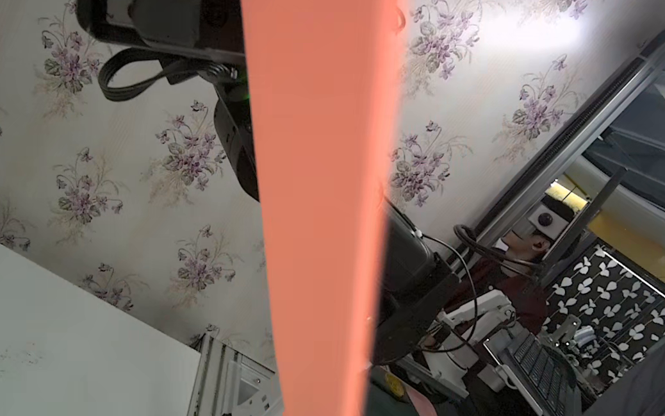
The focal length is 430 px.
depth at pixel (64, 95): 667 millimeters
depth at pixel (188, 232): 776 millimeters
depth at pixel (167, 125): 706 millimeters
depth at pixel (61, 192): 720 millimeters
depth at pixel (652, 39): 722 millimeters
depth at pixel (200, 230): 778 millimeters
